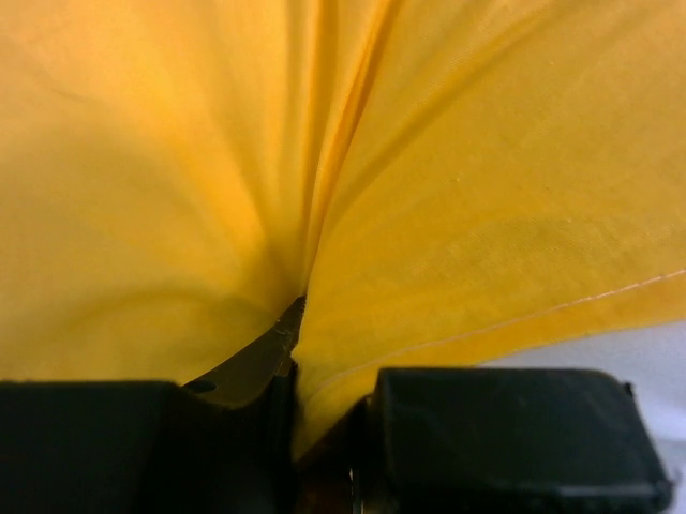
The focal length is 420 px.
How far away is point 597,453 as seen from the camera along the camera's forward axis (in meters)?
0.03

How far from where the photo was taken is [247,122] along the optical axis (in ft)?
0.58

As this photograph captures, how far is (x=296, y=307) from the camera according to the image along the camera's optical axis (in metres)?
0.13

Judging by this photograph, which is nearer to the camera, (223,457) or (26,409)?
(26,409)

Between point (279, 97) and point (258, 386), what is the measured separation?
0.14 m

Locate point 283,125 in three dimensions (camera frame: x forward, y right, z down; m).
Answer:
(0.176, -0.026, -0.058)

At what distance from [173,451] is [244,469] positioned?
0.02m

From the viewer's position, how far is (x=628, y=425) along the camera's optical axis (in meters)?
0.03

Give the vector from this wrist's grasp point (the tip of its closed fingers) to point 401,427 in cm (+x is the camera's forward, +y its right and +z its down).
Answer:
(-11.7, 1.0, -0.4)

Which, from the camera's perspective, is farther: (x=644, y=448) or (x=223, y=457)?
(x=223, y=457)

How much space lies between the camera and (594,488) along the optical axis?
0.03 m

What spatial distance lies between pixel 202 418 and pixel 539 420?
33mm

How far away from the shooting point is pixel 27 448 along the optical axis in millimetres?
31

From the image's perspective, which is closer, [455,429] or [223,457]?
[455,429]

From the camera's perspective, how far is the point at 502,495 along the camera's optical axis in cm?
2.9

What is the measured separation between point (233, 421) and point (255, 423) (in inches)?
0.42

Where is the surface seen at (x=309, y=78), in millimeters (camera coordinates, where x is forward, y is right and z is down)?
(175, -15, -77)

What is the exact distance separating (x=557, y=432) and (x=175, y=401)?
1.31 inches

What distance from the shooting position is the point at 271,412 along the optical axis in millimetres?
69

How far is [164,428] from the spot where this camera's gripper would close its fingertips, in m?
0.11

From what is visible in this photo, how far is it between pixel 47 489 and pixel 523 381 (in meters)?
0.04

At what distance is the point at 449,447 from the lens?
0.03 meters

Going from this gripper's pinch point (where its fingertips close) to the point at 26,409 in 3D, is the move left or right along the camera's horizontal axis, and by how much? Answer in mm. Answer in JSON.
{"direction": "left", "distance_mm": 20}

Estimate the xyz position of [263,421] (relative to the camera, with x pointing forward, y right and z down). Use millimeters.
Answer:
(63, -12, 24)
